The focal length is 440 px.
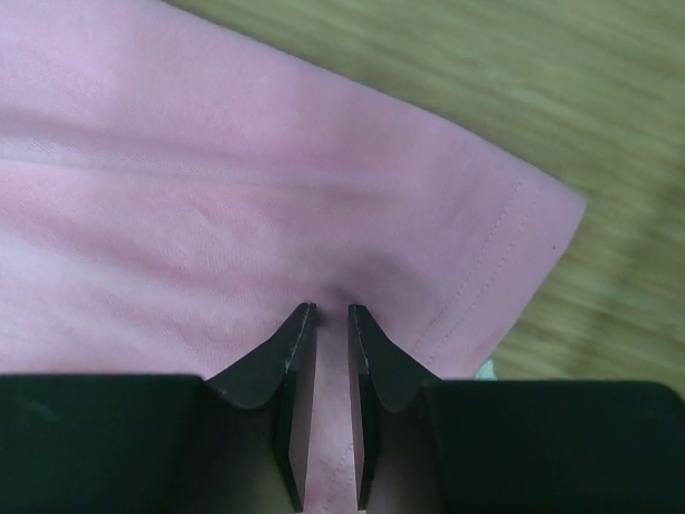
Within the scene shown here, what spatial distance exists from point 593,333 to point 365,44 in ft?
0.425

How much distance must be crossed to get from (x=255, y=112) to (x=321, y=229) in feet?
0.143

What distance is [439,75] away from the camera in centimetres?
14.0

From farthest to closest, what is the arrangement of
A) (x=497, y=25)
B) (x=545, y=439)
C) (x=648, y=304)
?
1. (x=648, y=304)
2. (x=497, y=25)
3. (x=545, y=439)

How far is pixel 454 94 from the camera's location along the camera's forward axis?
0.141m

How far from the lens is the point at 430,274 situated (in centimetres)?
15.6

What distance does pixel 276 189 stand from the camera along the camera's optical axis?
14.6 centimetres

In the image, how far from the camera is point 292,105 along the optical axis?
0.460ft

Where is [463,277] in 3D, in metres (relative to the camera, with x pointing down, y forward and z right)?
(0.007, 0.157, 0.043)

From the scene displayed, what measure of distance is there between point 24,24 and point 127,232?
68 mm

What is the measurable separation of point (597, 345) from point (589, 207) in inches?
2.05

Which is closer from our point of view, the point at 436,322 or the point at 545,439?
the point at 545,439

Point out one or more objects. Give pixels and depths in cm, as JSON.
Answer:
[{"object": "pink fabric", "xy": [203, 161], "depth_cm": 14.4}]

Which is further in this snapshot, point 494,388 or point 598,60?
point 598,60

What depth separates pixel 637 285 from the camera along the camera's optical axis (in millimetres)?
157

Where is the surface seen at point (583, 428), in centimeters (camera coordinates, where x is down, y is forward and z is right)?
(1.3, 3.3, 1.8)

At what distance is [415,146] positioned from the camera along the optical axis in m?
0.145

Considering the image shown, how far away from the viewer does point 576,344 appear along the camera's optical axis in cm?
16.1
